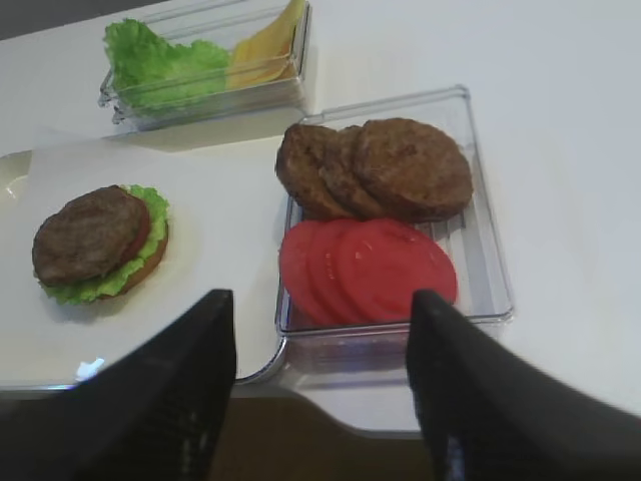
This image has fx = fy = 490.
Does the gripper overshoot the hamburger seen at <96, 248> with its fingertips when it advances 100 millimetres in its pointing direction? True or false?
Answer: False.
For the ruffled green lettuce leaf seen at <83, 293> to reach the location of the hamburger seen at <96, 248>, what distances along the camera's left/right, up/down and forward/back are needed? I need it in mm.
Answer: 9 to the right / 34 up / 0 forward
